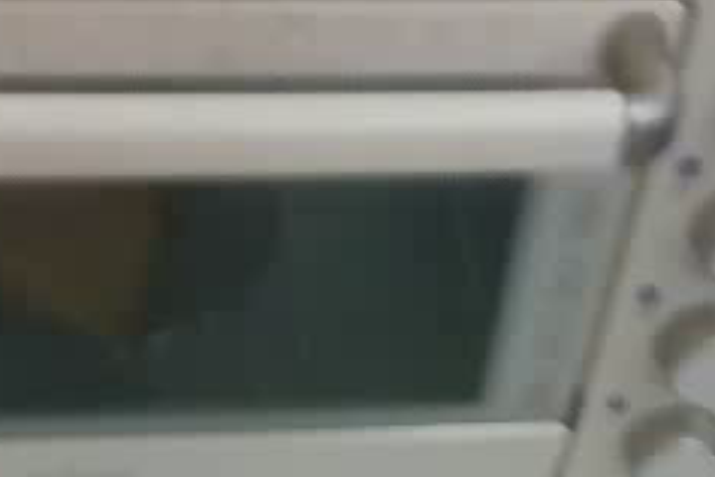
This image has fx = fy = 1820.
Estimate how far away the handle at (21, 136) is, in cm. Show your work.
Actual size ≈ 2.3 cm
Opposite edges: (21, 96), (21, 178)
Size in pixels = 178 - 96 = 82 px
Depth = focal length × actual size / size in pixels = 1820 × 2.3 / 82 = 51.0 cm
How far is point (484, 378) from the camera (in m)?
0.717
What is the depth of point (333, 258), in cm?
65.5
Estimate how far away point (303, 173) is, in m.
0.530
